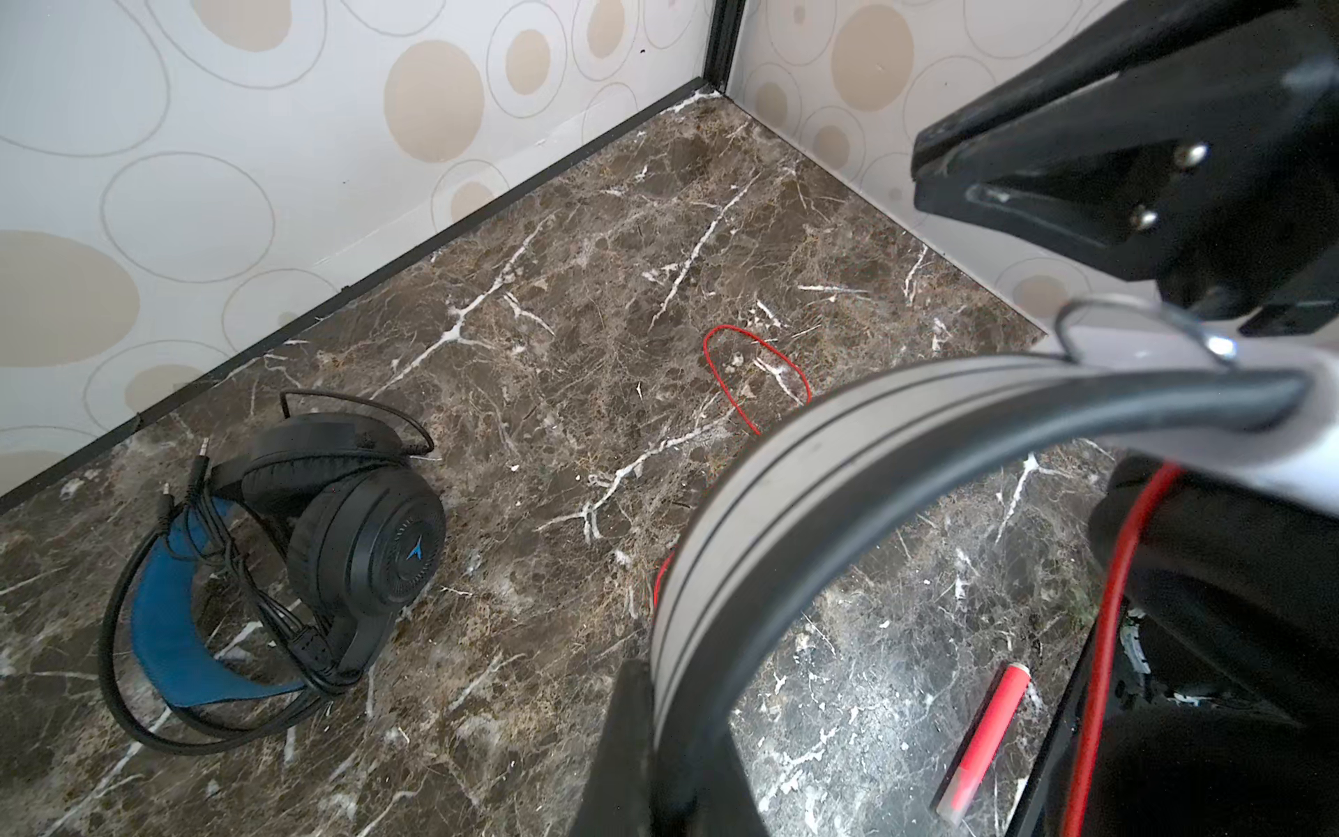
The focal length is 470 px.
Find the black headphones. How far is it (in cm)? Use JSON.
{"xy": [351, 515], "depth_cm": 29.5}
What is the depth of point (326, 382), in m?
0.43
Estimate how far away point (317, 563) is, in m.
0.29
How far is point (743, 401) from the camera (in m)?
0.47
